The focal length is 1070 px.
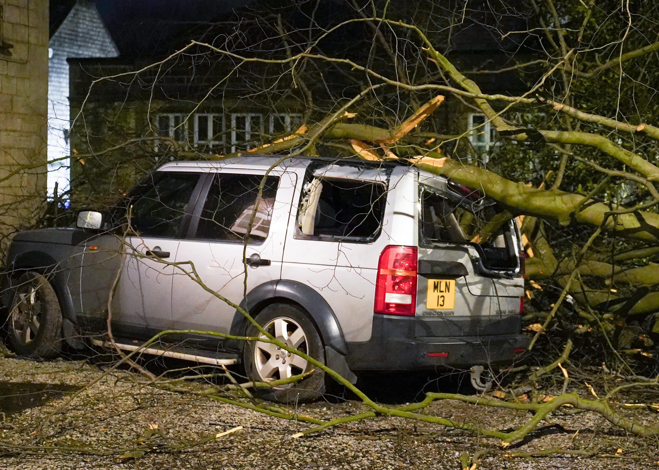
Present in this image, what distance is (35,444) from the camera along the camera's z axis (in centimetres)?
681

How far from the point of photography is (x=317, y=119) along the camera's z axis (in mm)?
10937

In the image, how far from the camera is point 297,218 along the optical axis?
827cm

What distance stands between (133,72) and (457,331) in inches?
122

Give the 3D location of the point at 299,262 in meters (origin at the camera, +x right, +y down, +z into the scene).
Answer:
(-0.23, 0.21, 8.17)

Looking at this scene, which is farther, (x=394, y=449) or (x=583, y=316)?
(x=583, y=316)

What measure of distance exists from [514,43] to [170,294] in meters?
3.93

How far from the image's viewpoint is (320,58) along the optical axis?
797 centimetres

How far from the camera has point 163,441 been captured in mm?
6992

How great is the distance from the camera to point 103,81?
81.0ft

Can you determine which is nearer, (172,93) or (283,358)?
(283,358)

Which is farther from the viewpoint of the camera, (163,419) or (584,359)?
(584,359)

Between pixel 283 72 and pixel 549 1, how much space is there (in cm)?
291

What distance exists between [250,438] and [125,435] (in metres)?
0.82

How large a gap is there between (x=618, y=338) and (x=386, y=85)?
17.1ft

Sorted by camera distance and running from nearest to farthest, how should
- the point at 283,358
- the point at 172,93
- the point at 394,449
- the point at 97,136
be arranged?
the point at 394,449, the point at 283,358, the point at 97,136, the point at 172,93

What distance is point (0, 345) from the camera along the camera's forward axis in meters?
10.5

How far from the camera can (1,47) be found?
1240cm

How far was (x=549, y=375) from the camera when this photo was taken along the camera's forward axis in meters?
9.17

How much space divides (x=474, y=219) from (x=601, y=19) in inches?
125

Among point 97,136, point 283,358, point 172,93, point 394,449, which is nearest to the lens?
point 394,449

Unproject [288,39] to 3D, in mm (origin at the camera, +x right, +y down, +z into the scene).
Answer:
(-405, -1928, 10566)

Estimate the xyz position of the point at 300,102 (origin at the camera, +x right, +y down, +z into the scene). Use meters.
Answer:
(-0.26, -1.18, 9.56)
